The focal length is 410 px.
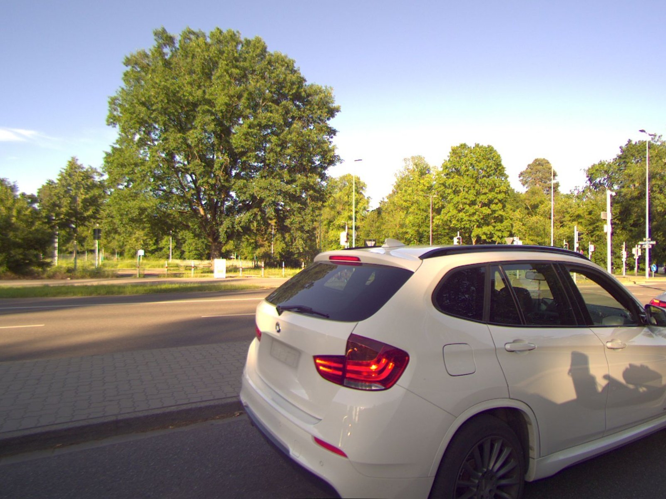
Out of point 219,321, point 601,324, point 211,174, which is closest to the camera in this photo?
point 601,324

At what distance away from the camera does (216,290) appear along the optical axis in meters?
15.9

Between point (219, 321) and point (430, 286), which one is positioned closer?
point (430, 286)

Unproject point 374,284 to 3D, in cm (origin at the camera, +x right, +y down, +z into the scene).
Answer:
(22, 18, 218)

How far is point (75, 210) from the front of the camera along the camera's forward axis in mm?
24459

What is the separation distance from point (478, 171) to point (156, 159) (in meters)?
52.3

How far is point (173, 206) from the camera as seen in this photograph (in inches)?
1424

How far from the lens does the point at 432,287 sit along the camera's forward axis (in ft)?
7.04

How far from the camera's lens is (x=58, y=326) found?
293 inches

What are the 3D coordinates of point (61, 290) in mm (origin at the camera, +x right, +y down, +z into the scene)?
(-9372, 1365, 14375)

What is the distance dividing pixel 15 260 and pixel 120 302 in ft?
45.5

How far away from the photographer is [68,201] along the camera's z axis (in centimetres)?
2351

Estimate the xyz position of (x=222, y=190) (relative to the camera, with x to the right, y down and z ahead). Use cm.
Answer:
(-991, -505, 3694)

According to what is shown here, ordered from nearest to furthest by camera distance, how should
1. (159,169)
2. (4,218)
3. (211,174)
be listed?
1. (4,218)
2. (159,169)
3. (211,174)

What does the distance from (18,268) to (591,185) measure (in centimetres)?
8523

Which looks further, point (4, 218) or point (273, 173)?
point (273, 173)

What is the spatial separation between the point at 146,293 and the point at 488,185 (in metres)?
69.9

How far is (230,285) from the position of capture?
18269 mm

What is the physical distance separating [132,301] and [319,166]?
25488mm

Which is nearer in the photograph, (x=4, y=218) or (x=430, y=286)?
(x=430, y=286)

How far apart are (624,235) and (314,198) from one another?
51.7m

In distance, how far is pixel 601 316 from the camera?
310 cm

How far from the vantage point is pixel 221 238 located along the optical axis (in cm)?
3691
